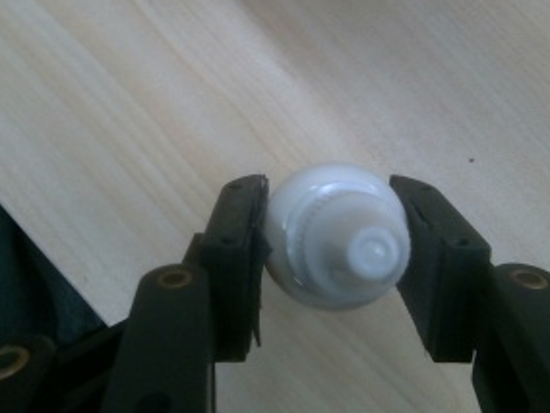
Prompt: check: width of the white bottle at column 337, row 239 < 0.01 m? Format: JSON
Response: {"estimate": false}

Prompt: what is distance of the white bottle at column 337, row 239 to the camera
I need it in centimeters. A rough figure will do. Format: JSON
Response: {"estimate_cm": 7}

